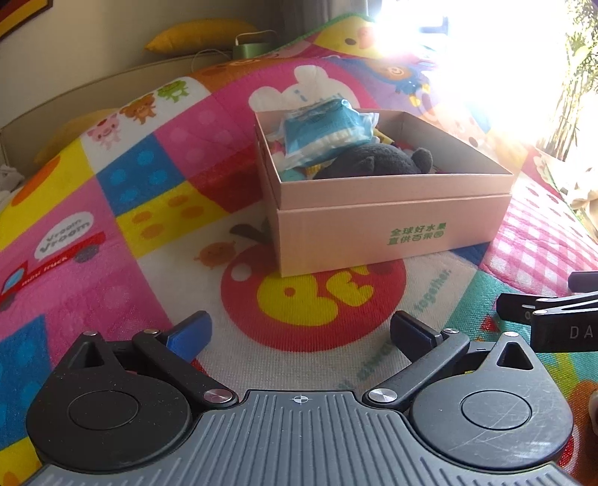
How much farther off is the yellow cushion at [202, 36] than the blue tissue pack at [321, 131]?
484 millimetres

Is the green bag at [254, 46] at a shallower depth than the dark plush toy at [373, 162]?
no

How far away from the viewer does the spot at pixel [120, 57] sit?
770 millimetres

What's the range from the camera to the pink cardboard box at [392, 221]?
175 millimetres

